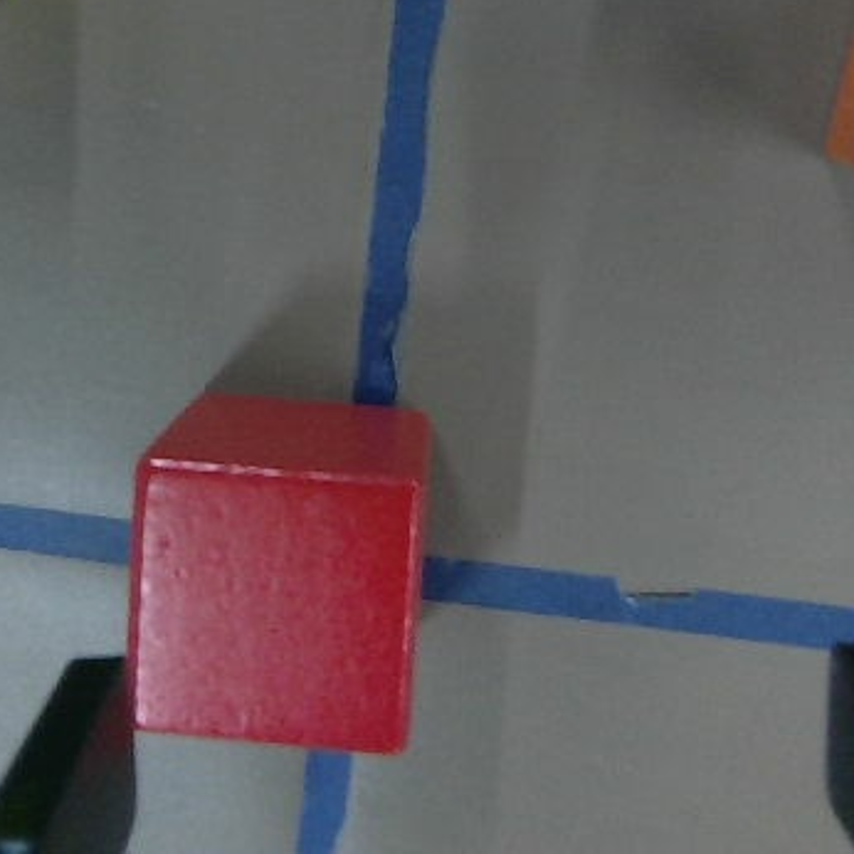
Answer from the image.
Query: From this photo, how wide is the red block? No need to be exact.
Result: 5 centimeters
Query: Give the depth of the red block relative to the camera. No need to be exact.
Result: 19 centimeters
